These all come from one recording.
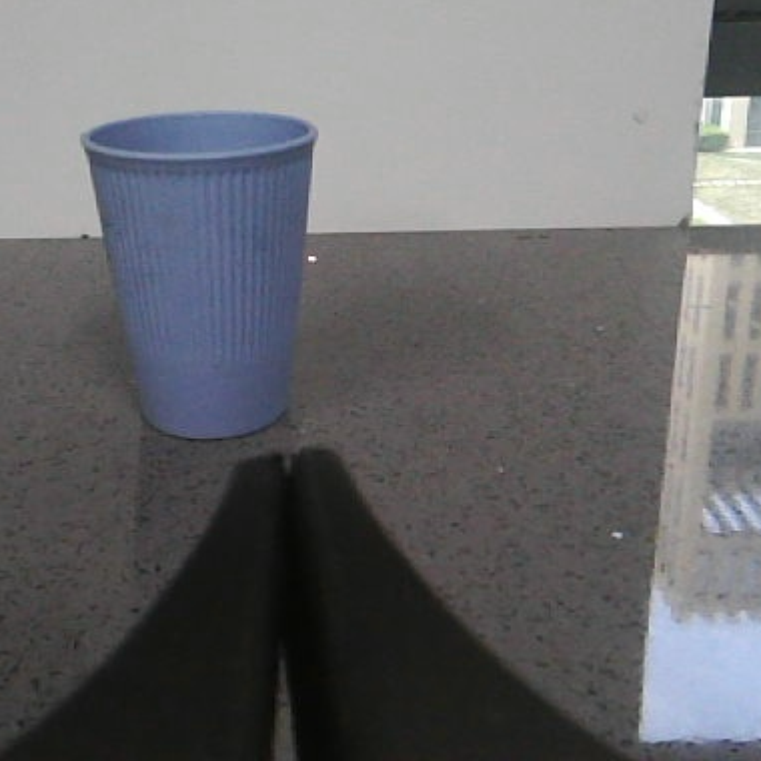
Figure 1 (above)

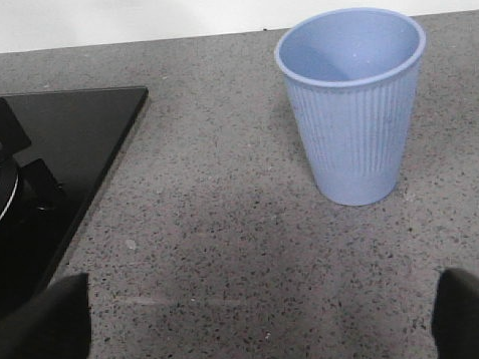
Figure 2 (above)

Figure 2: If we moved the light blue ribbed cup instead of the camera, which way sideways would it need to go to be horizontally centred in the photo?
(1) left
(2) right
1
